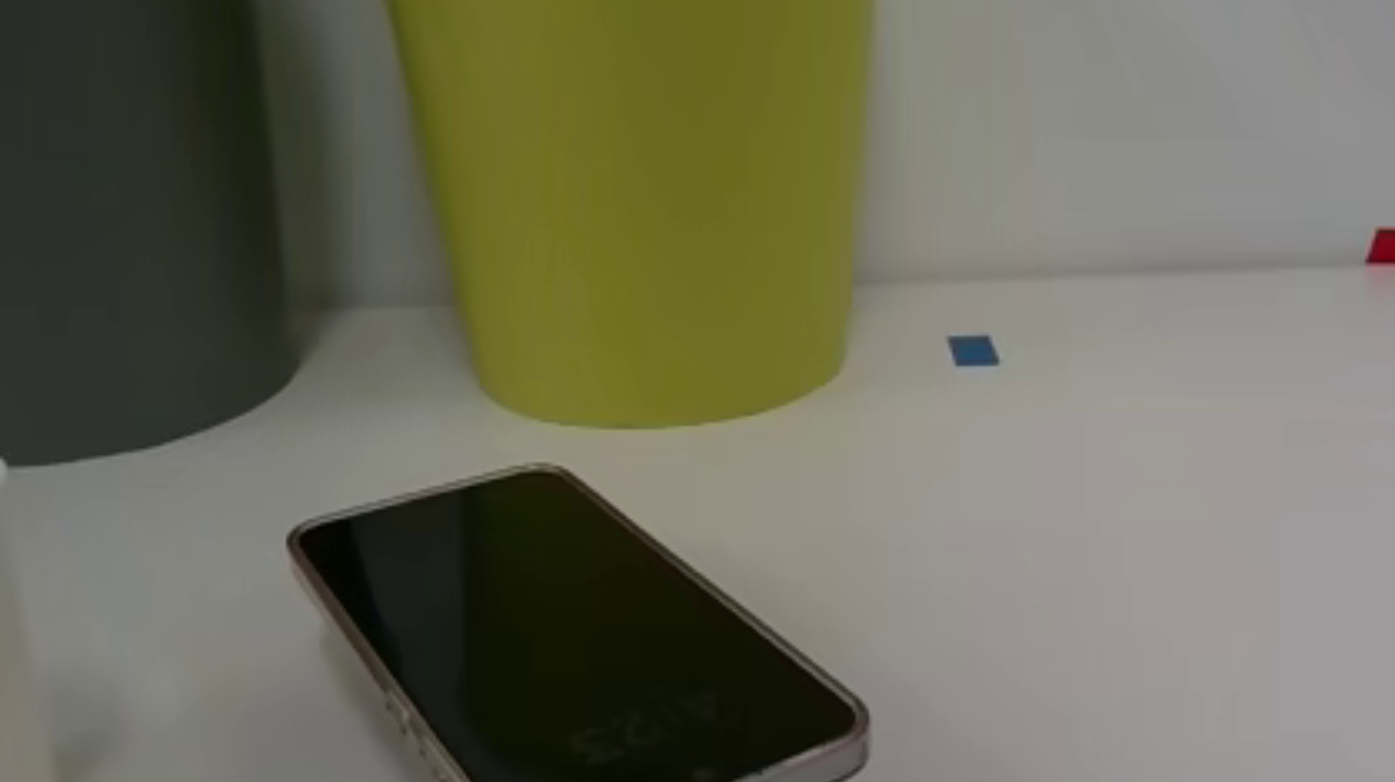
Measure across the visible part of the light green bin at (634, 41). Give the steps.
Actual size ~ 16.7 cm
Edges: (407, 78), (867, 78)
Size in pixels = 867 - 407 = 460 px
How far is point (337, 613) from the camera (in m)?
0.306
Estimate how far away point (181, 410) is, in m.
0.500
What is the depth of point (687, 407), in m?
0.499
